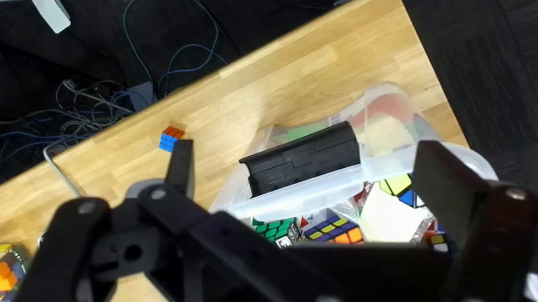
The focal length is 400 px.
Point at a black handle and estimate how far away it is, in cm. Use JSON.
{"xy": [302, 159], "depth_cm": 38.8}
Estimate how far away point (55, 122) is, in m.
1.662
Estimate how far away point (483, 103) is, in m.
1.281
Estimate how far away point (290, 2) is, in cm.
132.7
